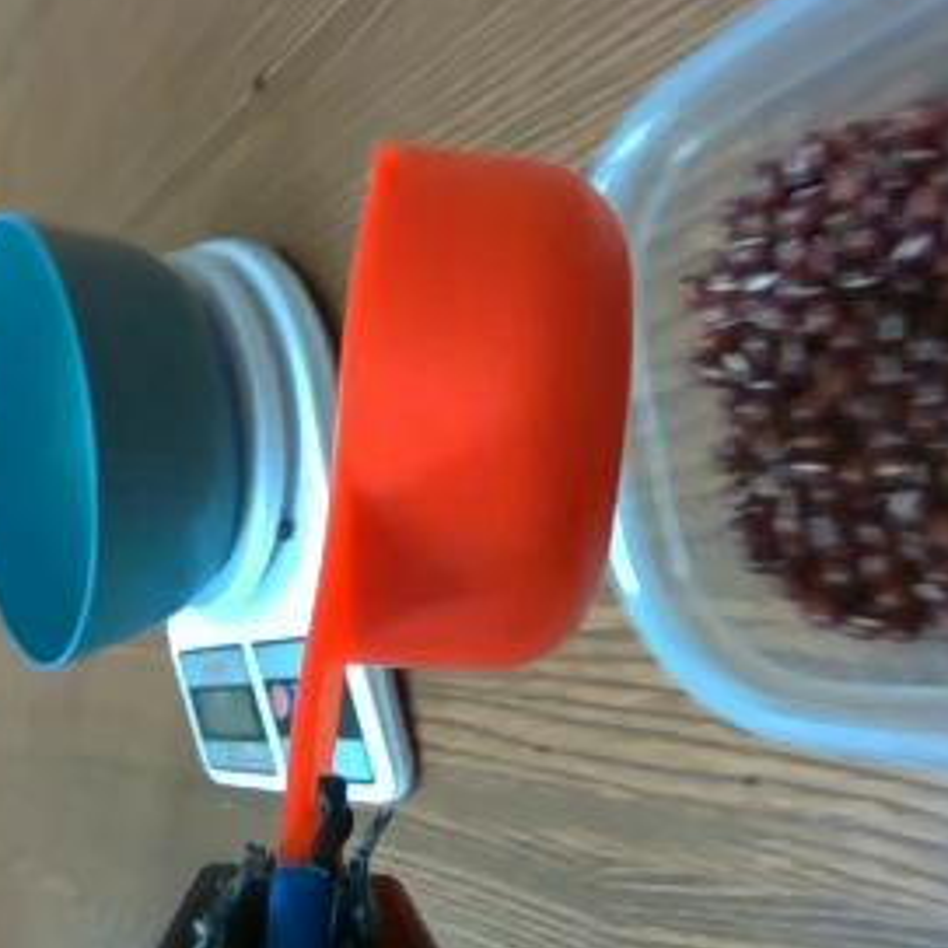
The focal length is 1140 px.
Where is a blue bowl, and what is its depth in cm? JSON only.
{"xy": [99, 414], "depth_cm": 34.9}
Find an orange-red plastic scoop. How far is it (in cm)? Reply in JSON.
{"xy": [487, 327], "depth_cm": 11.5}
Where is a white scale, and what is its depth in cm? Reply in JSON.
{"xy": [239, 627], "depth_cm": 45.7}
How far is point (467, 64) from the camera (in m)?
0.344
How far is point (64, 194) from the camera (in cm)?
65.2
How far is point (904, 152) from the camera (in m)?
0.192
